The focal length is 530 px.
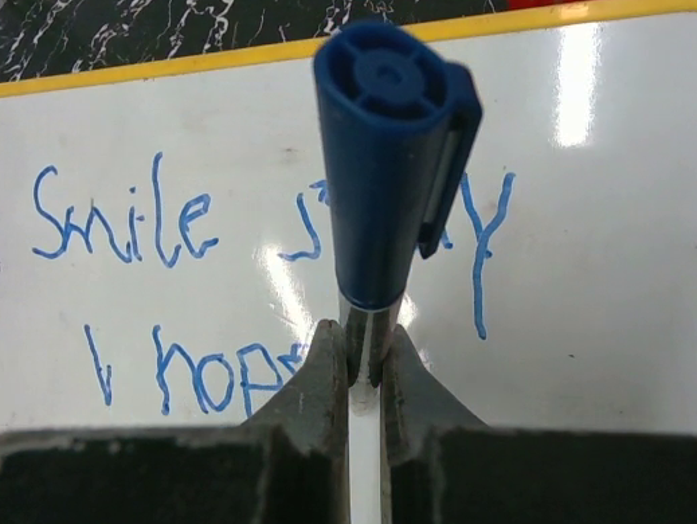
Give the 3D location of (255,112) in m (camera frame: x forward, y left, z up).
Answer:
(0.196, 0.034, 0.055)

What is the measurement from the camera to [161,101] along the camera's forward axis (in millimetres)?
218

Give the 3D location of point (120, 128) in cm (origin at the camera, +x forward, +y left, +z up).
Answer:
(22.8, 9.7, 5.7)

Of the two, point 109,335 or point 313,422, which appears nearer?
point 313,422

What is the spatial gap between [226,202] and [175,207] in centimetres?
2.7

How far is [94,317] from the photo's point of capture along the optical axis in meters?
0.244

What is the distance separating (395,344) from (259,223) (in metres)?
0.096

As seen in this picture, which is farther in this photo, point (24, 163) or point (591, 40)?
point (24, 163)

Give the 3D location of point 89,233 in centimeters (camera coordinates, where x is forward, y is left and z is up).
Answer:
(24.0, 11.6, 1.3)

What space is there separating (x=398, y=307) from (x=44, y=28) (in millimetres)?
742

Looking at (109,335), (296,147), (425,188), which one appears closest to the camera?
(425,188)

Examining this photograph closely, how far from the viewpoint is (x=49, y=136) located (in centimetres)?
24.3

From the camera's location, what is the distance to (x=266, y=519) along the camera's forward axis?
41mm

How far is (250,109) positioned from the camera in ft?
0.648

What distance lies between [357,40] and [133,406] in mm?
234

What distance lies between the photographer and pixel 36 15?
0.680m

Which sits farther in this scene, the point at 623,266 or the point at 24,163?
the point at 24,163

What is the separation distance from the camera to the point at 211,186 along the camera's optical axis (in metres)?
0.210

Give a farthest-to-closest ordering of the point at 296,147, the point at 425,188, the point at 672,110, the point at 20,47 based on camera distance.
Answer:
the point at 20,47
the point at 296,147
the point at 672,110
the point at 425,188

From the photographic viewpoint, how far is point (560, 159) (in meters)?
0.157

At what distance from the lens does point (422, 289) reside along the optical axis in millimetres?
173

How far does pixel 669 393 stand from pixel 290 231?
0.134 meters

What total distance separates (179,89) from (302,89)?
5.8cm
